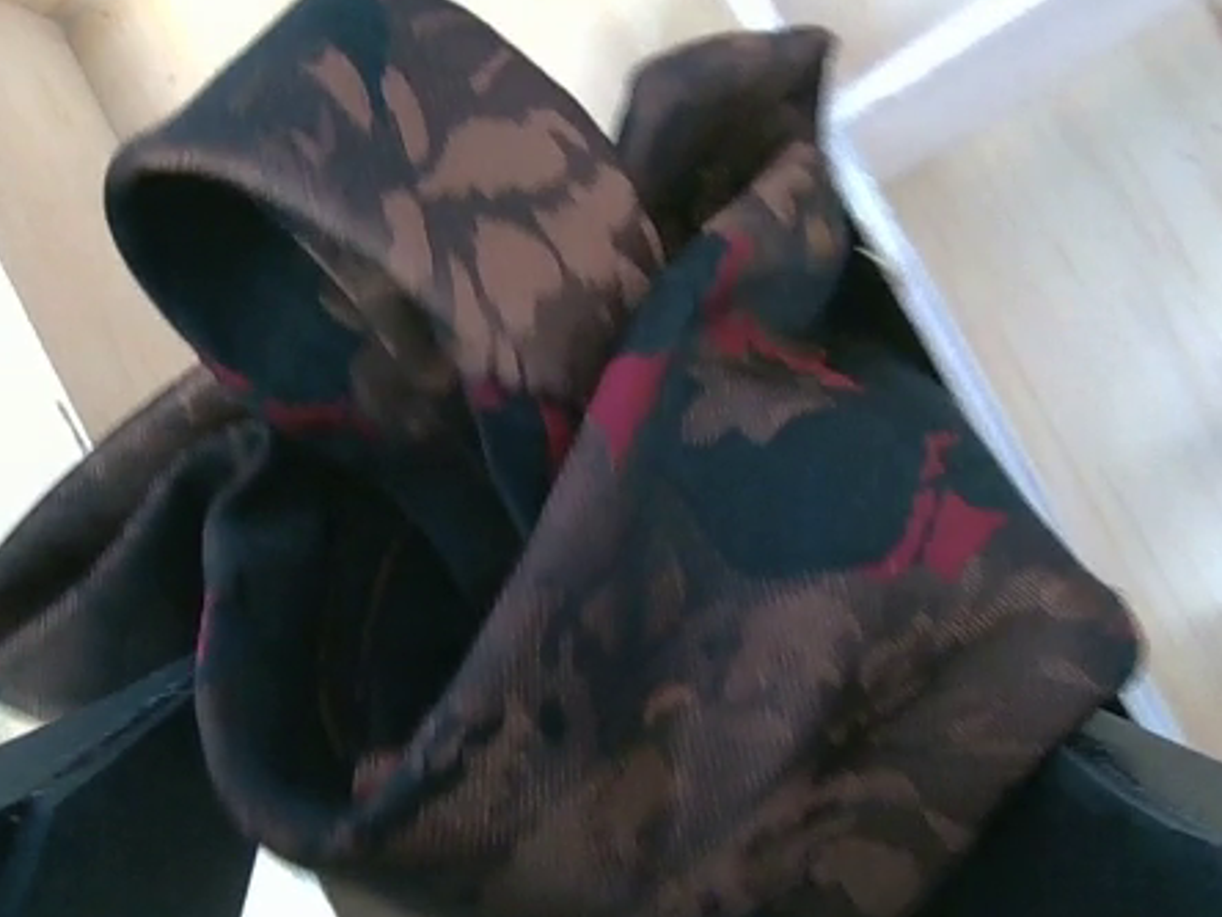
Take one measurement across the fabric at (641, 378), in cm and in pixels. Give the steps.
Actual size ≈ 10.0 cm
Opposite edges: (371, 890), (824, 33)
Apparent size = √((824 − 371)² + (890 − 33)²) = 969 px
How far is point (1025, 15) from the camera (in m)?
0.13
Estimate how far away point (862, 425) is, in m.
0.10
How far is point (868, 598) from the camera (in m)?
0.09
